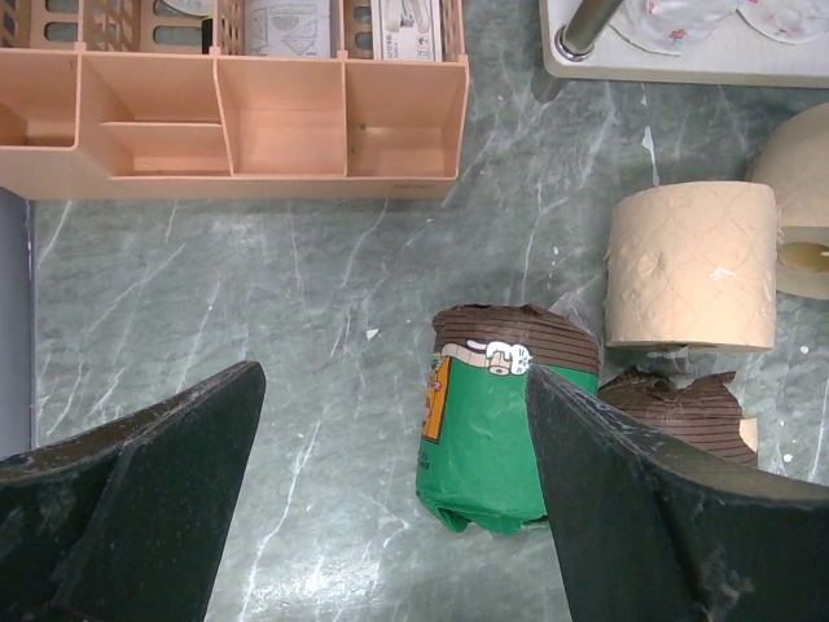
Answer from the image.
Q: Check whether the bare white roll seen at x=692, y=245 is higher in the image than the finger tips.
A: yes
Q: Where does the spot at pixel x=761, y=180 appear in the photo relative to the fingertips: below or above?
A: above
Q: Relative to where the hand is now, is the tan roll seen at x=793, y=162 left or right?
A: right
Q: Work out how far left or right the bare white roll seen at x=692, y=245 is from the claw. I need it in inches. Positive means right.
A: +7.1
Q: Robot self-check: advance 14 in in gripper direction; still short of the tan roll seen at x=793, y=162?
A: no
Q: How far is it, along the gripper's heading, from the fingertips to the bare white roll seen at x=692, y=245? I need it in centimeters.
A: 16.7
